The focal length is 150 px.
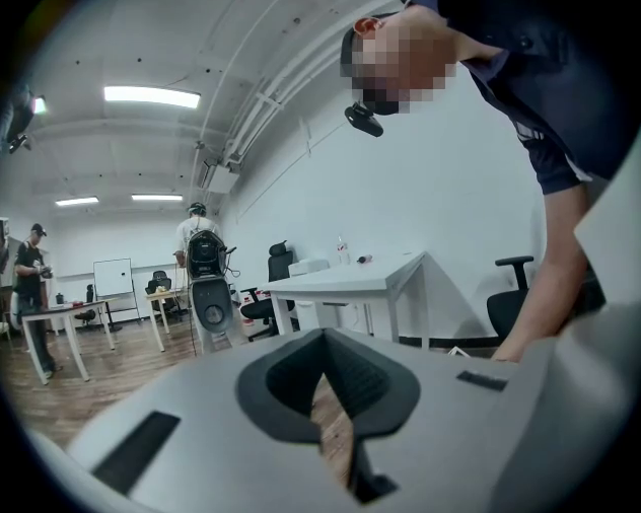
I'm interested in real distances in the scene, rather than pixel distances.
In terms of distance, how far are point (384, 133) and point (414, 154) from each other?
1.102 feet

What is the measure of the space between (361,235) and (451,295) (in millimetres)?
843

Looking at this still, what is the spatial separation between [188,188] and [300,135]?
349.6 centimetres

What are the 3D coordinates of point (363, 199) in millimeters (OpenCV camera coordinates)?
(371, -494, 1243)

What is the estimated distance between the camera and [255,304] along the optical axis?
5.542 feet

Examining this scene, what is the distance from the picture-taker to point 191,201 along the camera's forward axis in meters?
3.559

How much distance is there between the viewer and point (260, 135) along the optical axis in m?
2.440

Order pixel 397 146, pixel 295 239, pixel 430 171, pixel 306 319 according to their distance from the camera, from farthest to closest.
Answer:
pixel 295 239 → pixel 306 319 → pixel 397 146 → pixel 430 171

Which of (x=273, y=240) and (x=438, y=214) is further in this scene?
(x=273, y=240)

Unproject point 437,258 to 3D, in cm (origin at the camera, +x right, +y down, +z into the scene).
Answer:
(81.0, 1.2, 90.7)

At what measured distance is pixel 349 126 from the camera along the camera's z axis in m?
1.221

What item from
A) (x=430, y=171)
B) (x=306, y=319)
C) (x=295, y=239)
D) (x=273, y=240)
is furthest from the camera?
(x=273, y=240)

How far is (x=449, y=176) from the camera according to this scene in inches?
30.60

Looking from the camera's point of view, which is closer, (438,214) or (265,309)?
(438,214)

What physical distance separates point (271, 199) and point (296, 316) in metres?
1.752

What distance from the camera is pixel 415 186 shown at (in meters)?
0.949

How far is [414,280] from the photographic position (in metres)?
1.008

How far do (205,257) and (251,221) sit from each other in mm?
1867

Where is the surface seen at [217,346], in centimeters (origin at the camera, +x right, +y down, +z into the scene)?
(-128.4, 112.4, 154.3)

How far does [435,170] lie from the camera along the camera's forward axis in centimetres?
83.2

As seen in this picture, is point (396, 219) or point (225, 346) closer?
point (396, 219)

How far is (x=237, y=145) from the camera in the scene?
1875mm

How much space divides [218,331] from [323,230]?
1338 millimetres
